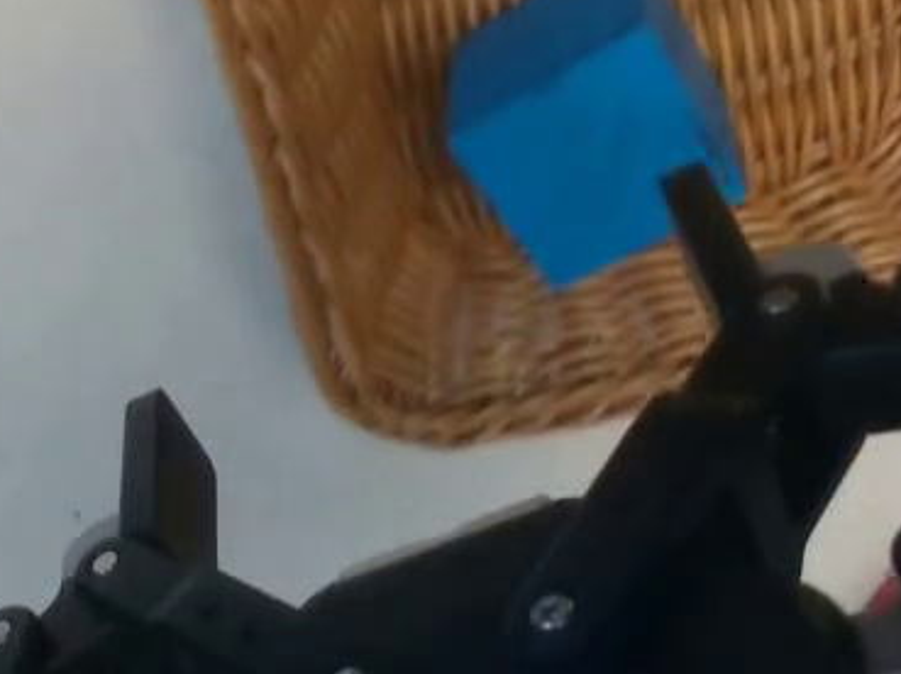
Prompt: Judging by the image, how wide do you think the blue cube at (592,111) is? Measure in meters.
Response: 0.060 m.

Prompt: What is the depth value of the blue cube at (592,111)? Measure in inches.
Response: 12.8 in.

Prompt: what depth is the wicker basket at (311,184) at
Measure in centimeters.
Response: 35.4 cm.

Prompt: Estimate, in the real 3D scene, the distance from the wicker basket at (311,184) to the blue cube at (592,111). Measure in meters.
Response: 0.067 m.

